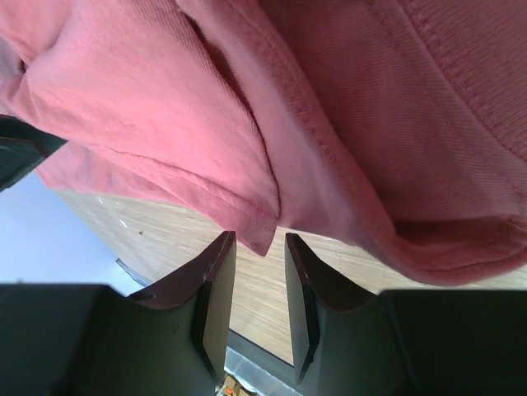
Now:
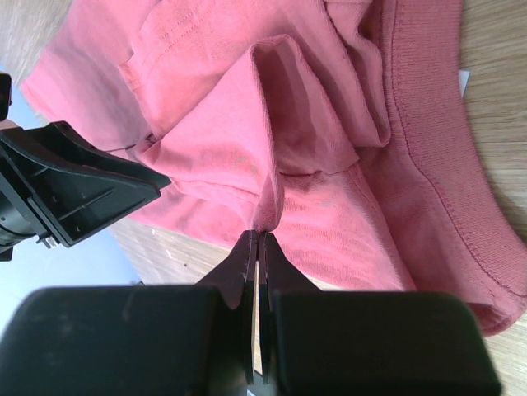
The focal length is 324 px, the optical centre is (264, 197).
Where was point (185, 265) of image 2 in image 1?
[140, 233]
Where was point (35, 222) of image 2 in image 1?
out of view
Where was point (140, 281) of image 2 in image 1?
[117, 259]
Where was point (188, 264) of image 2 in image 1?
[143, 231]
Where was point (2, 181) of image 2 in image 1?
out of view
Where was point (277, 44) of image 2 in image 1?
out of view
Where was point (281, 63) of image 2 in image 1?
out of view
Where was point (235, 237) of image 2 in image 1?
[160, 185]
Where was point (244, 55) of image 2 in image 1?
out of view
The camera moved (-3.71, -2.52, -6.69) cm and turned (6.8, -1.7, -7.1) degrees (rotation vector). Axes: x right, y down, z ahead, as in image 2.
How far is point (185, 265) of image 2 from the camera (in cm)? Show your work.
Match in image 1: (140, 233)
Lens distortion: small
Corrected for the turn = (140, 233) rotated by (-6.8, 1.7, 7.1) degrees = (143, 257)
Disparity in x = 143 - 185 = -42 px
Pixels from centre = 143 - 264 = -121 px
Depth = (focal length * move right - pixels from centre * move ahead) / disparity = (324 * (-3.71) - (-121) * (-6.69)) / (-42) = (-1202.04 - 809.49) / (-42) = -2011.53 / (-42) = 47.9 cm
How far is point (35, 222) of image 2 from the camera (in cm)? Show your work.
Match in image 1: out of view, so can't triangulate
Estimated depth: about 25.6 cm
